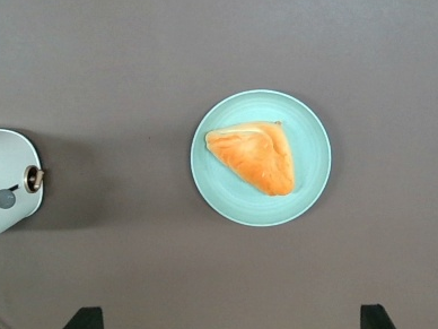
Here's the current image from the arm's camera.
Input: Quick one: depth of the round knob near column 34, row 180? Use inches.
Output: 25.2
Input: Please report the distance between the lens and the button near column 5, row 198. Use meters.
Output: 0.549
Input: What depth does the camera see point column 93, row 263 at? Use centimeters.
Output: 71.2
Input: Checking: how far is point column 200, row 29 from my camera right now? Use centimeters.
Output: 60.7
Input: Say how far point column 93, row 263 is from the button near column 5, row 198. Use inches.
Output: 8.2
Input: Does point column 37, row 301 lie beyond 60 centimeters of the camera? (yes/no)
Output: Yes.
